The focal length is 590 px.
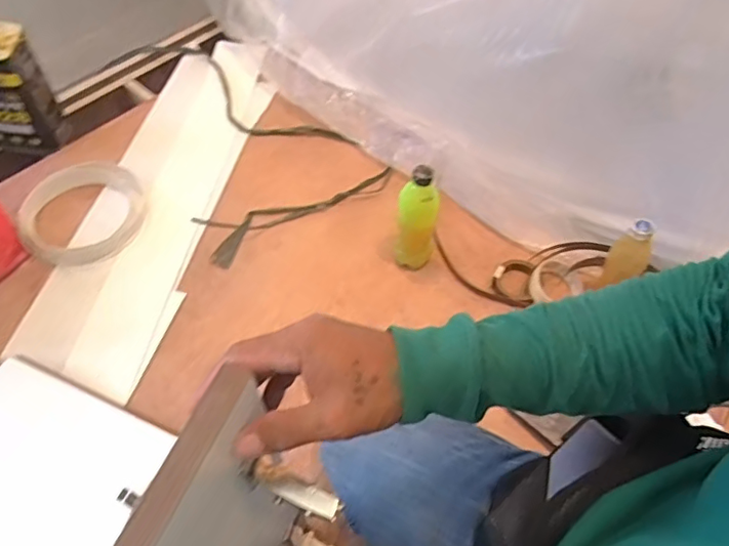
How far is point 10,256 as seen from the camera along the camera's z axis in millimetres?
980

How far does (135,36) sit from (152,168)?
544 millimetres

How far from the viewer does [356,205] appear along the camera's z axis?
106.5 cm

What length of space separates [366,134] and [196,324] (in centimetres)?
49.0

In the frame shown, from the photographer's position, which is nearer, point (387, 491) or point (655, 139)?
point (387, 491)

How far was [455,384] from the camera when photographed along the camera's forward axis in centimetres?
38.1

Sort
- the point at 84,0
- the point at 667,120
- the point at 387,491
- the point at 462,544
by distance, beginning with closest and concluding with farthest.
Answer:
the point at 462,544 → the point at 387,491 → the point at 667,120 → the point at 84,0

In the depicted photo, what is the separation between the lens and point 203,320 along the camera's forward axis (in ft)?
3.162

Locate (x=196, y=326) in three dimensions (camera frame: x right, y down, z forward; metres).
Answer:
(-0.270, 0.085, 0.957)

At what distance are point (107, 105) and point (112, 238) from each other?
0.408 m

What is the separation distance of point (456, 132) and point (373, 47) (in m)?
0.232

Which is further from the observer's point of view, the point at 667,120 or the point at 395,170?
the point at 395,170

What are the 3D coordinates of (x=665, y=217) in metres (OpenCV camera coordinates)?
(0.496, -0.091, 0.945)

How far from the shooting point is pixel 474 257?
1023 millimetres

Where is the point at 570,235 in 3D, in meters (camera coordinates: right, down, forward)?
(0.365, -0.067, 1.023)

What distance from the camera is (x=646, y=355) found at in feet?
1.252

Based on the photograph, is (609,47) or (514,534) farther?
(609,47)

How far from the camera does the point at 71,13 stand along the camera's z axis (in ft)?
4.743

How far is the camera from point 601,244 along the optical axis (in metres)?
1.010

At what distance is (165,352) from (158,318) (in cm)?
6.0

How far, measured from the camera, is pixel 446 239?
103.2 centimetres

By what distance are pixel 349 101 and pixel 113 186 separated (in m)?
0.478

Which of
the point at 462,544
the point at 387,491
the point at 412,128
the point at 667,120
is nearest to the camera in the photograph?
the point at 462,544
